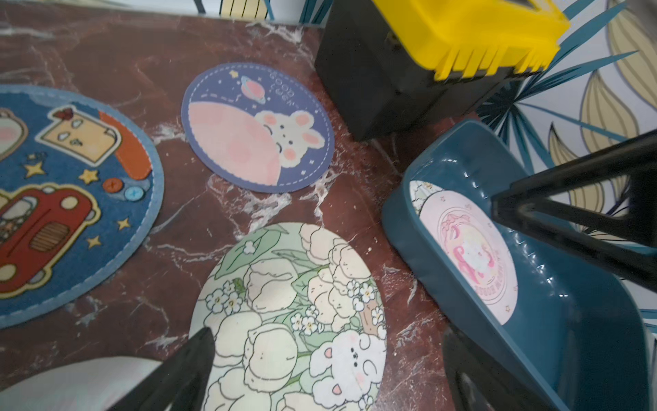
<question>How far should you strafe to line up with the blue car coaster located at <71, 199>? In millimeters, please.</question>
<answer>left 200 mm</answer>
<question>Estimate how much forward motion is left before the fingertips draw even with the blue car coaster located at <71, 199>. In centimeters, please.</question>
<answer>9.9 cm</answer>
